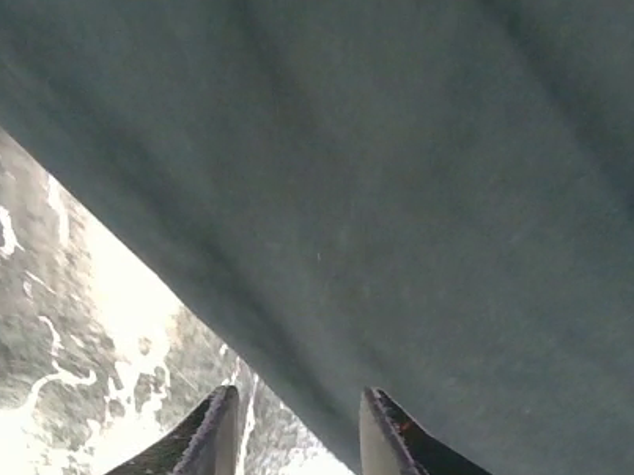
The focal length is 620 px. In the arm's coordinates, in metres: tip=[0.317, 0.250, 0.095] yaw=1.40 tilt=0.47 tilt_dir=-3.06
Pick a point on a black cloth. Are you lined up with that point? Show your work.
Black cloth: at (442, 173)
Going straight down, the gripper lands at: (327, 285)
Gap right in the picture ≈ 0.038 m
Gap up in the picture ≈ 0.041 m
Picture right, in the arm's axes = (cos(yaw), sin(yaw)) = (cos(1.40), sin(1.40)) = (0.170, 0.985)
Picture up, in the arm's axes = (-sin(yaw), cos(yaw)) = (-0.985, 0.170)
Move = gap right · picture right + gap up · picture up = 0.038 · (0.170, 0.985) + 0.041 · (-0.985, 0.170) = (-0.034, 0.044) m
New position = tip + move = (0.317, 0.250) + (-0.034, 0.044) = (0.283, 0.294) m
Length of the move = √((-0.034)² + 0.044²) = 0.056 m
Lined up (within 0.02 m)? 0.056 ≥ 0.02, so no
